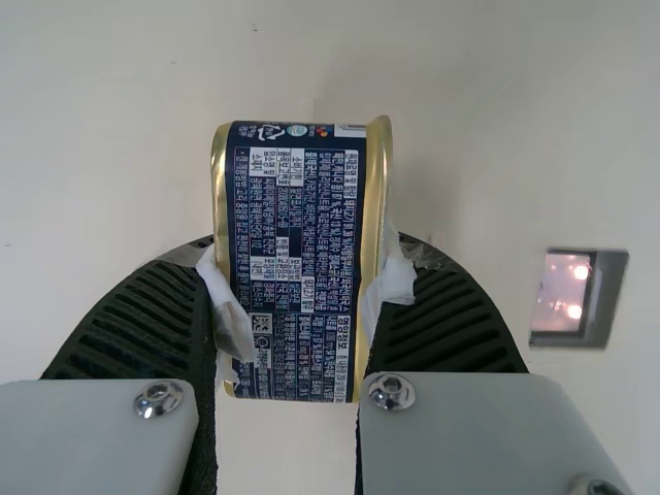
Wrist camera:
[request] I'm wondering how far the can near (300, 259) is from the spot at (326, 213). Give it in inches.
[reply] about 0.5 inches
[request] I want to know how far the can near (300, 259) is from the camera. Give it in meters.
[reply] about 0.105 meters
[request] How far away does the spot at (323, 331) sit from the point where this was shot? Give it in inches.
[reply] about 4.4 inches
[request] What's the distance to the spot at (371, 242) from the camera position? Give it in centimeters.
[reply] about 10.2 centimeters
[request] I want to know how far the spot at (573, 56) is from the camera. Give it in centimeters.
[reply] about 19.3 centimeters
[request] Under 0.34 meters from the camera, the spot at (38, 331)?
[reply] yes
